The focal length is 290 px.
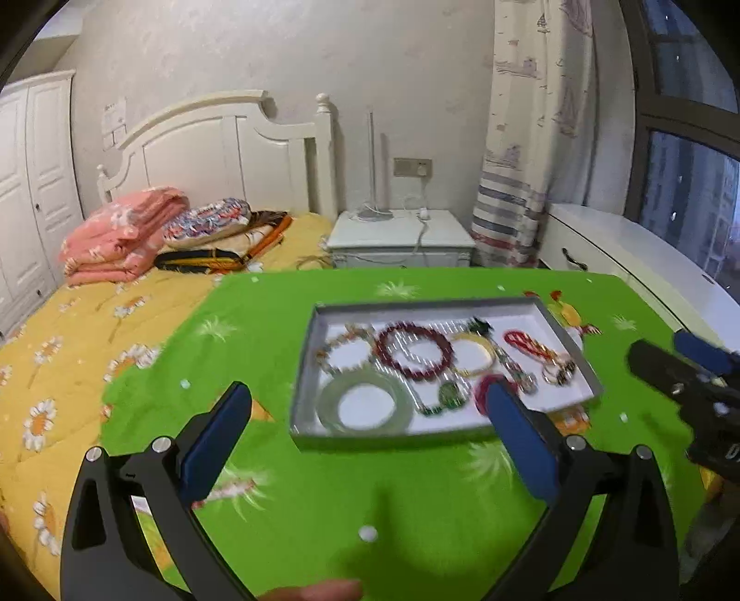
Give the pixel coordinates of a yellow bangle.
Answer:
[481,356]

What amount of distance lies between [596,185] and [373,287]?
2.985 feet

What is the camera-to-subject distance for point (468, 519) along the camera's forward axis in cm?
15.7

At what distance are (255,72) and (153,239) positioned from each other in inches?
34.78

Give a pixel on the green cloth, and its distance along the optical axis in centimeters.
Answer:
(370,486), 18.8 centimeters

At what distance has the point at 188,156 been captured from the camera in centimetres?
108.1

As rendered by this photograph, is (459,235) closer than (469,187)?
Yes

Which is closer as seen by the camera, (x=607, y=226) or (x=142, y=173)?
(x=607, y=226)

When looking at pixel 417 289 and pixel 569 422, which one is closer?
pixel 569 422

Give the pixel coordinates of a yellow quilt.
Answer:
(93, 351)

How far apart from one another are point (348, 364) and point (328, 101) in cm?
117.9

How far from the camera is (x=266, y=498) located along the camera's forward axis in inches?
6.88

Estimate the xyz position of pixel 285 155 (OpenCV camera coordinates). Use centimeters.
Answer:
(-37.5, -66.9, 111.6)

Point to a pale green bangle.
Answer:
[326,400]

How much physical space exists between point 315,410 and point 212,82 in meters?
1.524

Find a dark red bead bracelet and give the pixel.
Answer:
(413, 350)

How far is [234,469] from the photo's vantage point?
0.633 feet

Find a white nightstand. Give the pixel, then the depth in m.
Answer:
[398,236], 0.995 m

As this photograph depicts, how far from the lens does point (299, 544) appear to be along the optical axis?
0.478 feet

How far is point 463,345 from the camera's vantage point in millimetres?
309

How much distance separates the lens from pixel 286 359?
305 mm

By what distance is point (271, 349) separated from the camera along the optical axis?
1.047 ft

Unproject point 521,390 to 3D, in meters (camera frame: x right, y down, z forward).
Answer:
(0.153, 0.087, 0.249)
